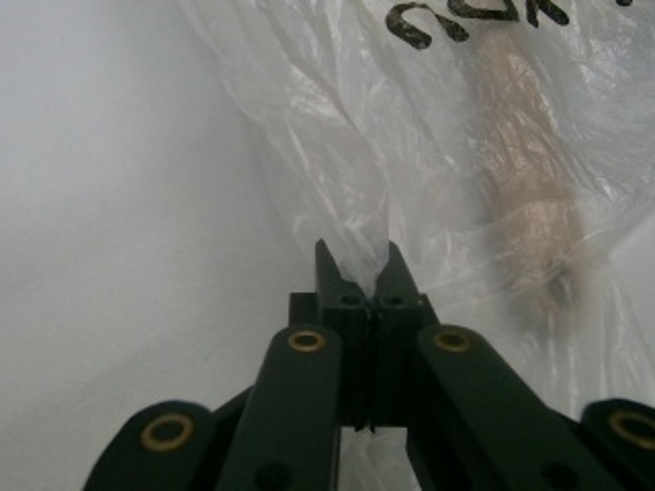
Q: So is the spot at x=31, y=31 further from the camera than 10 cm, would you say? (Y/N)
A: Y
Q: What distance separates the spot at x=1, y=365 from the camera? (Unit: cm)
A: Somewhere near 9.1 cm.
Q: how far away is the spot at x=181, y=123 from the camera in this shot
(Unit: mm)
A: I'd say 134 mm.
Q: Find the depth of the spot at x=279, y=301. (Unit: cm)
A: Close to 10.5 cm.
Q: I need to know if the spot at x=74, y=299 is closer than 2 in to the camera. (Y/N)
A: N
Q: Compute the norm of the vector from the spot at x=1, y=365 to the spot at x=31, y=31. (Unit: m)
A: It comes to 0.121 m.
